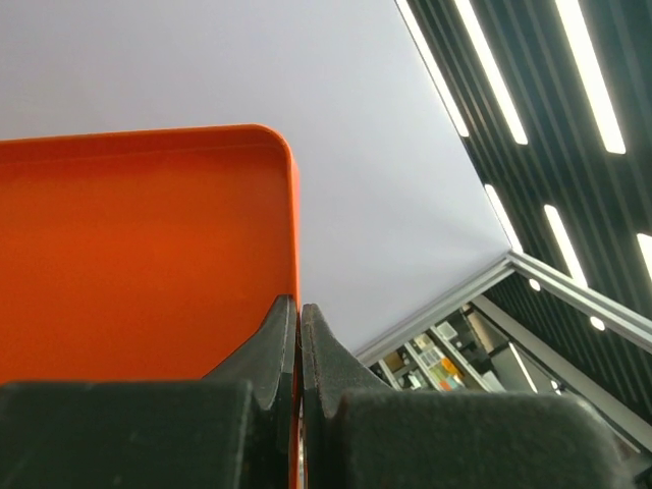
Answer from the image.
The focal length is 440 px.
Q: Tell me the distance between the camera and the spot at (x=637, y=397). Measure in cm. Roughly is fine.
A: 346 centimetres
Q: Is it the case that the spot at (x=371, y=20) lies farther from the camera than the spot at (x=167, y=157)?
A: Yes
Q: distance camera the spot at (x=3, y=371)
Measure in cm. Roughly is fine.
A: 15 centimetres
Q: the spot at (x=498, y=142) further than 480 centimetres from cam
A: No
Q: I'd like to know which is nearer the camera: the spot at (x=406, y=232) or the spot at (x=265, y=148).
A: The spot at (x=265, y=148)
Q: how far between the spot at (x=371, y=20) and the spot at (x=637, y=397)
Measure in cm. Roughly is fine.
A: 388 centimetres
